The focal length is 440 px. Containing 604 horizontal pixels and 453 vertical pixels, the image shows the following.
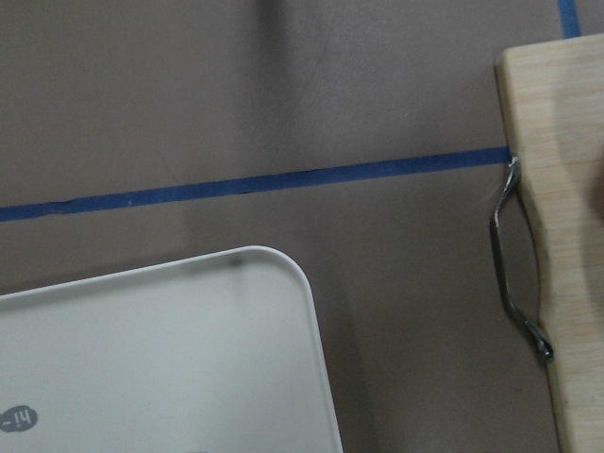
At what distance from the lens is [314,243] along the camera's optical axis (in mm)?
273

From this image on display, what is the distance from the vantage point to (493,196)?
10.35 inches

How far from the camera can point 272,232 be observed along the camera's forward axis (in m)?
0.277

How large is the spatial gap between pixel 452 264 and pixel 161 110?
21.2cm

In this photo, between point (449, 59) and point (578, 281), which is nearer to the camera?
point (578, 281)

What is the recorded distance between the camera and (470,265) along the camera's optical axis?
0.261 m

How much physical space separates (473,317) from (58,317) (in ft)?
0.861

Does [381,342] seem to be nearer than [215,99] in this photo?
Yes

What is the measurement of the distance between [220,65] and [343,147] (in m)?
0.100

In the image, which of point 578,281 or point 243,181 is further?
point 243,181

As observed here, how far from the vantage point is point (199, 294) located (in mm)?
277

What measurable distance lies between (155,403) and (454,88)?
272mm

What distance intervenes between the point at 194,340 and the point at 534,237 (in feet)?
0.703

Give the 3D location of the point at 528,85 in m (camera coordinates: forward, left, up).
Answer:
(0.251, -0.129, 0.081)

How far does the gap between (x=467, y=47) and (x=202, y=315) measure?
9.31 inches

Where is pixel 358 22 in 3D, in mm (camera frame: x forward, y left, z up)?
(282, -35, 131)

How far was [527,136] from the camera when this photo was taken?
0.249 meters

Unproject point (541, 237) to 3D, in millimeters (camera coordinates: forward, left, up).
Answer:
(248, -135, -7)

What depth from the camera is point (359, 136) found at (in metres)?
0.275

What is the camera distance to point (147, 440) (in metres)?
0.273

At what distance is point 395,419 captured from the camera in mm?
259
